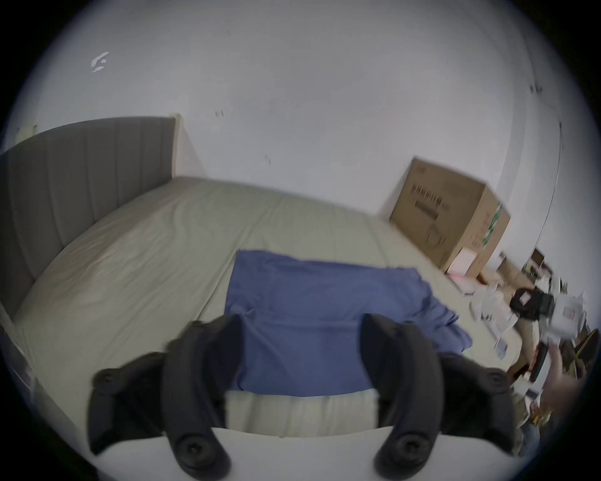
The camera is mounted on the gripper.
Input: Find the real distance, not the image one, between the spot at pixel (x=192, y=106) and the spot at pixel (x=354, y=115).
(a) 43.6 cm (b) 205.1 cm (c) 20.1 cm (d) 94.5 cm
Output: d
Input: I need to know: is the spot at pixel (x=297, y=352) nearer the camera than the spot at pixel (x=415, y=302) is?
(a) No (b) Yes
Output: b
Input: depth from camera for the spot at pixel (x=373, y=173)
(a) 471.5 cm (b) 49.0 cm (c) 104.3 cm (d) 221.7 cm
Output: c
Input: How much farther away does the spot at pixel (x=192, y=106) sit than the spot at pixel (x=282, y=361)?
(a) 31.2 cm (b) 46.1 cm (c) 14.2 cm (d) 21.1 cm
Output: b
